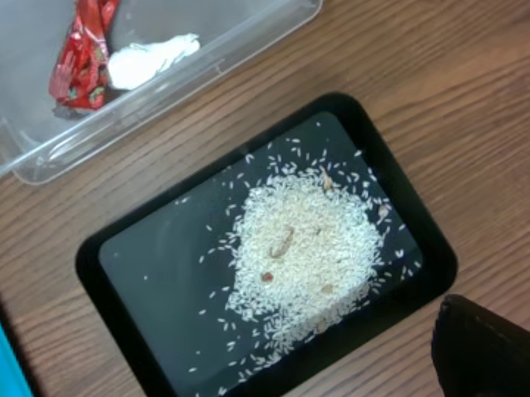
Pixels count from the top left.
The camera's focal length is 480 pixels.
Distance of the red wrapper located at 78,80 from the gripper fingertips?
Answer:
about 33.2 cm
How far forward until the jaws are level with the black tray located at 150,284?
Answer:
about 26.0 cm
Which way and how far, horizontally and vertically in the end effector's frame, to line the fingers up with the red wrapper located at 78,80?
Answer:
left: 10.6 cm / down: 4.5 cm
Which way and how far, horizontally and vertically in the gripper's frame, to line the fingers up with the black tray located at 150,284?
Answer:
left: 4.8 cm / down: 21.6 cm
